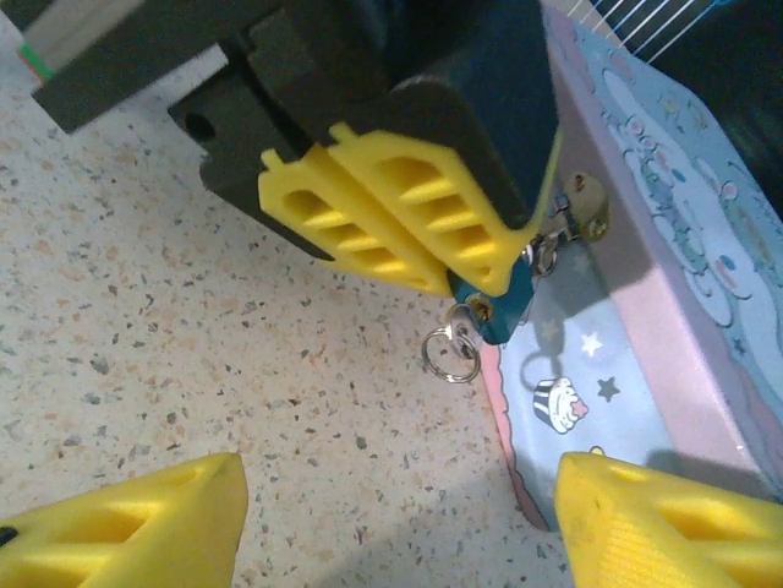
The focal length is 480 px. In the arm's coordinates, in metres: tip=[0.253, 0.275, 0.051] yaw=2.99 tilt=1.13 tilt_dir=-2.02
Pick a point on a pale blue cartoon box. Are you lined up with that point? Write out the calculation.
Pale blue cartoon box: pixel (642, 358)
Where the gripper would land if it went straight down: (313, 511)
Offset right in the image: about 0.060 m
Offset up in the image: about 0.031 m
Image right, in the arm's axes = (cos(yaw), sin(yaw)) = (cos(2.99), sin(2.99)) = (-0.989, 0.151)
Image up, in the arm's axes = (-sin(yaw), cos(yaw)) = (-0.151, -0.989)
Move = offset right * image right + offset up * image up = 0.060 * (-0.989, 0.151) + 0.031 * (-0.151, -0.989) = (-0.064, -0.022) m
Target = tip + move = (0.253, 0.275) + (-0.064, -0.022) = (0.189, 0.253) m
Distance to move = sqrt((-0.064)^2 + (-0.022)^2) = 0.068 m
Lined up (within 0.02 m)? 0.068 >= 0.02, so no
